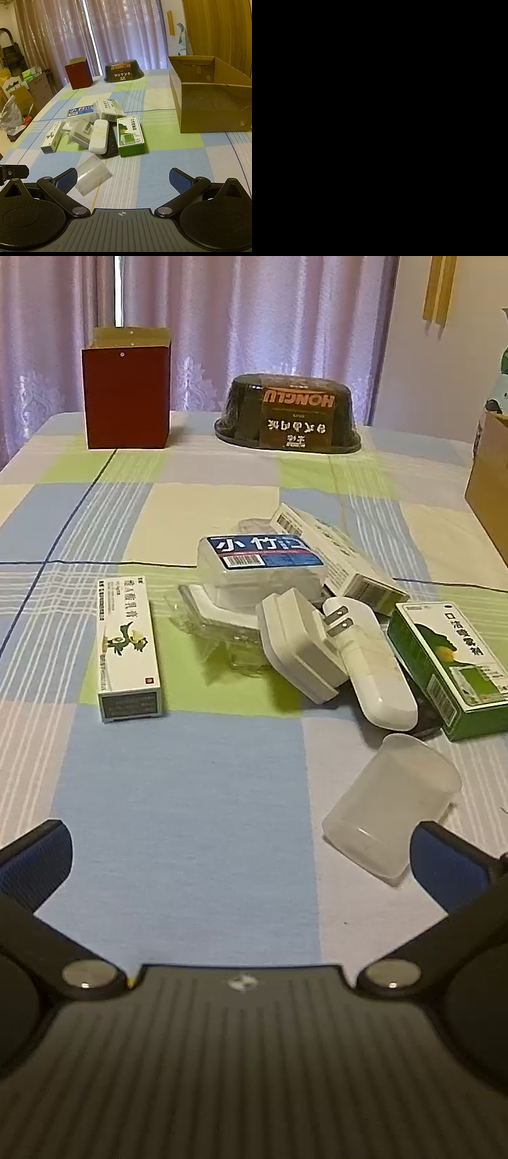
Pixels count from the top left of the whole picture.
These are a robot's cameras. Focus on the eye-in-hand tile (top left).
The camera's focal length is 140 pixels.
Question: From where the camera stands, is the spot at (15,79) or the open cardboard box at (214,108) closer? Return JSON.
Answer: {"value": "open cardboard box at (214,108)"}

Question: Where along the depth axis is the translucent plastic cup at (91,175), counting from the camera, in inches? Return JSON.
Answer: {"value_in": 11.1}

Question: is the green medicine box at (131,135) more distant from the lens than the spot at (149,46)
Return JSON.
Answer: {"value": false}

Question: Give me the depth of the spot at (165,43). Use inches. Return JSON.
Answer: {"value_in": 52.9}

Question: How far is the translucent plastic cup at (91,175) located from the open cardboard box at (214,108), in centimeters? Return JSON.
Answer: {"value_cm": 30.2}

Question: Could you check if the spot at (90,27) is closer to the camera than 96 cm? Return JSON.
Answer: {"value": false}

